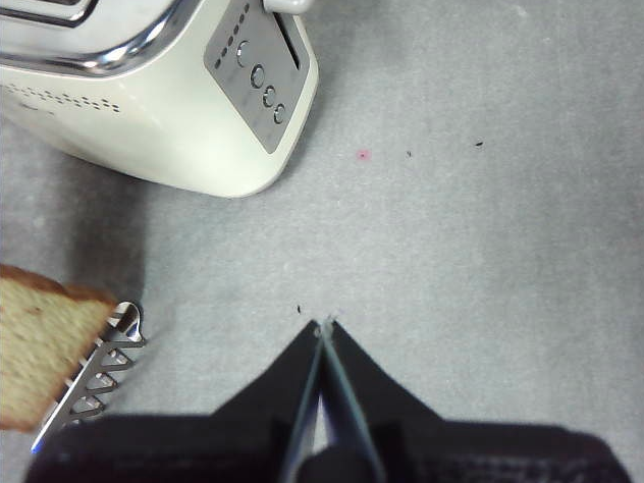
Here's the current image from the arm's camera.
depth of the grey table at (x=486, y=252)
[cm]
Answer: 32.4 cm.
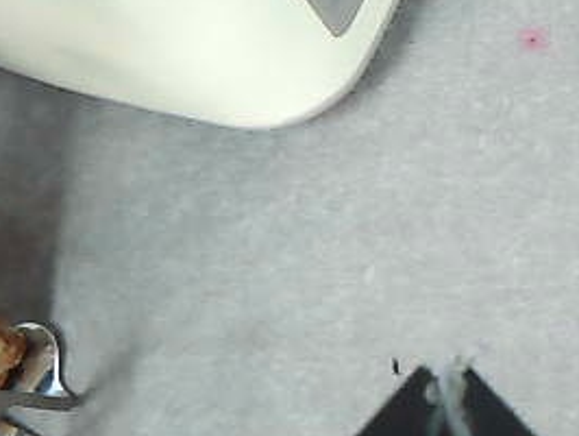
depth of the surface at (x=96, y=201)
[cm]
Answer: 41.3 cm.
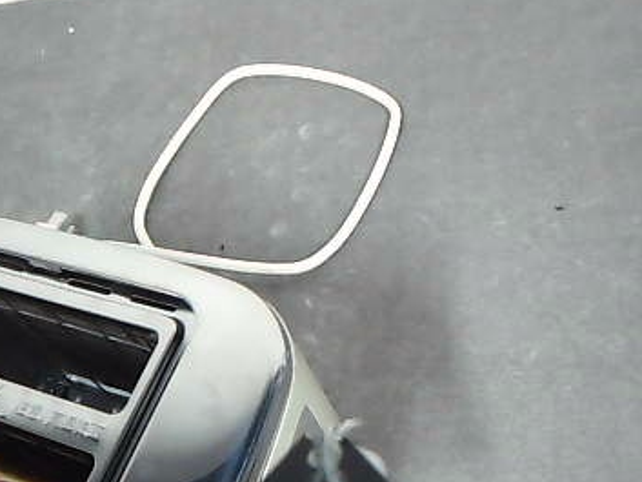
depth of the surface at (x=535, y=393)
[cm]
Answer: 46.0 cm.
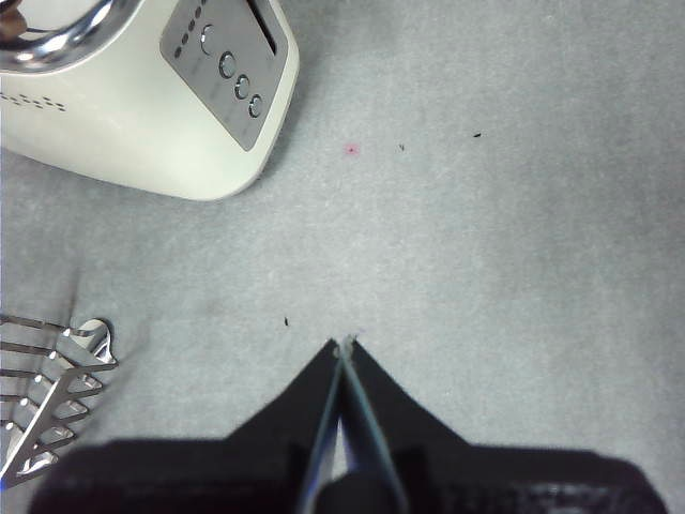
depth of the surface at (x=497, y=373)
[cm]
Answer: 30.0 cm.
